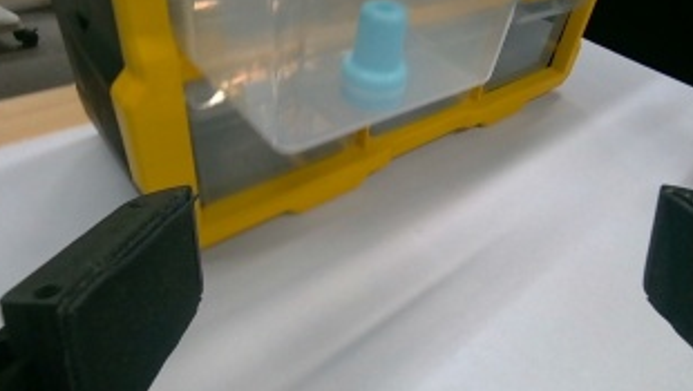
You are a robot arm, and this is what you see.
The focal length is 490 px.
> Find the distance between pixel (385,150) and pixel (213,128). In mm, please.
128 millimeters
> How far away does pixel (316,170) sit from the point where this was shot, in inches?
12.1 inches
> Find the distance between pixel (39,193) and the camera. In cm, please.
30.5 centimeters
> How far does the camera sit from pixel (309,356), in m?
0.240 meters
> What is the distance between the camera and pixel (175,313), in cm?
8.5 centimeters
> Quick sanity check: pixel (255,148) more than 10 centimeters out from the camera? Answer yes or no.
Yes
